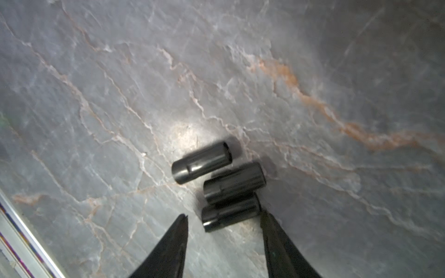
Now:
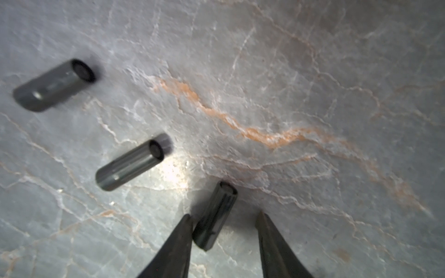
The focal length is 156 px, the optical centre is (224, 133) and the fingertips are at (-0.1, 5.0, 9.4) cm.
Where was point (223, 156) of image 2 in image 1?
[311, 149]
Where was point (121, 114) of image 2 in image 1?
[213, 90]
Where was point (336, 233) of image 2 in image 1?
[434, 263]
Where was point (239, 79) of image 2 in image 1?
[350, 67]
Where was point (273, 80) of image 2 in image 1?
[393, 72]
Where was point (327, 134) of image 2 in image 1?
out of view
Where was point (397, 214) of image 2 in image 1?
out of view
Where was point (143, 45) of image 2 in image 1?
[249, 22]
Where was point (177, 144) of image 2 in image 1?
[263, 129]
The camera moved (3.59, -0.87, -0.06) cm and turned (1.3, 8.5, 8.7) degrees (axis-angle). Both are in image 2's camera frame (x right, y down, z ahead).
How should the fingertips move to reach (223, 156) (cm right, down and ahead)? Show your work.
Same point in image 1: (311, 149)
Lens distortion: small
Corrected for the turn = (311, 149) rotated by (-1.3, -8.5, -8.7) degrees = (285, 141)
Parallax in x = 285 - 223 = 62 px
Pixels from centre = 285 - 224 = 61 px
Depth = (focal length * move right - pixels from centre * move ahead) / parallax = (156 * 3.59 - 61 * (-0.06)) / 62 = (560.04 - (-3.66)) / 62 = 563.7 / 62 = 9.1 cm
Right of the camera = (x - centre x) * depth / focal length = (223 - 224) * 9.1 / 156 = -0.1 cm
Down from the camera = (y - centre y) * depth / focal length = (156 - 133) * 9.1 / 156 = 1.3 cm
From the fingertips = (right, down, depth) - fingertips = (-0.1, 1.3, 9.1) - (-0.1, 5.0, 9.4) = (0.0, -3.7, -0.3) cm
Is that point where the fingertips would close? no
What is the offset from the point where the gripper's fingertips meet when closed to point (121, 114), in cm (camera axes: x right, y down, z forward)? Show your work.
Same point in image 1: (213, 90)
Lens distortion: small
Corrected for the turn = (213, 90) rotated by (-1.3, -8.5, -8.7) degrees = (183, 97)
Parallax in x = 183 - 121 = 62 px
Pixels from centre = 183 - 224 = -41 px
Depth = (focal length * move right - pixels from centre * move ahead) / parallax = (156 * 3.59 - (-41) * (-0.06)) / 62 = (560.04 - 2.46) / 62 = 557.58 / 62 = 9.0 cm
Right of the camera = (x - centre x) * depth / focal length = (121 - 224) * 9.0 / 156 = -5.9 cm
Down from the camera = (y - centre y) * depth / focal length = (114 - 133) * 9.0 / 156 = -1.1 cm
From the fingertips = (right, down, depth) - fingertips = (-5.9, -1.1, 9.0) - (-0.1, 5.0, 9.4) = (-5.8, -6.1, -0.4) cm
Is that point where the fingertips would close? no
